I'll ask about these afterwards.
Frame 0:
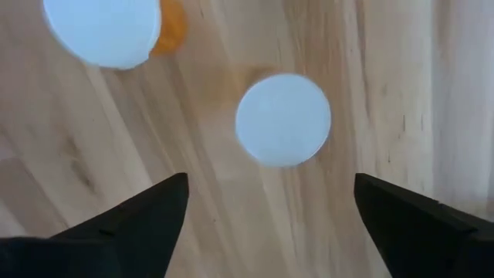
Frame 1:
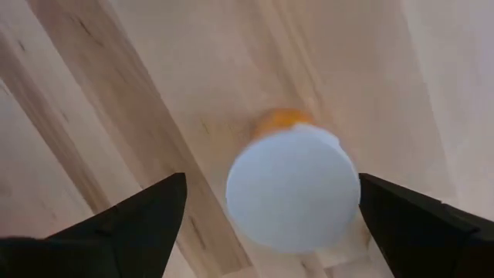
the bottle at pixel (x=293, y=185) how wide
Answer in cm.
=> 4.3 centimetres
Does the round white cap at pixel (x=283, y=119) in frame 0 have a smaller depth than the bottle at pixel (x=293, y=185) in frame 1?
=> no
